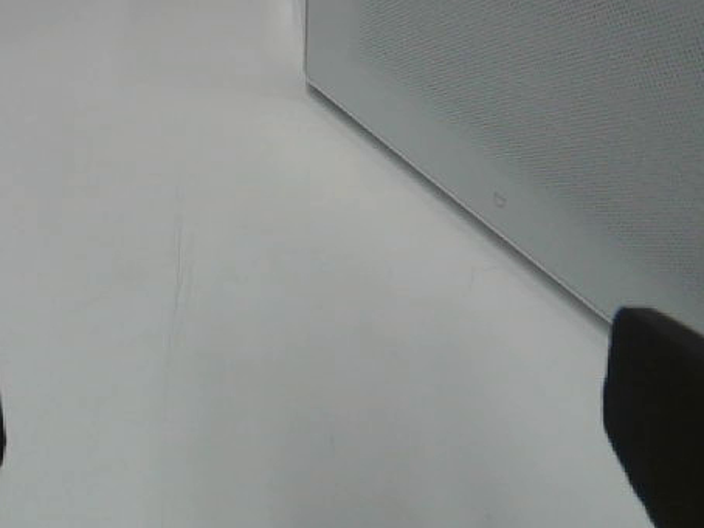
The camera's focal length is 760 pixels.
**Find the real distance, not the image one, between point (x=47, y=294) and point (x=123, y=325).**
52 millimetres

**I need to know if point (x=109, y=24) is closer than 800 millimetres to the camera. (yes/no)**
yes

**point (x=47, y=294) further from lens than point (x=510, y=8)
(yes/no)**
yes

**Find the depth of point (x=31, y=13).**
597 millimetres

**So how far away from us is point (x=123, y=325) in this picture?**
430 millimetres

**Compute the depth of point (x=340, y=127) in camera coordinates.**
532 millimetres

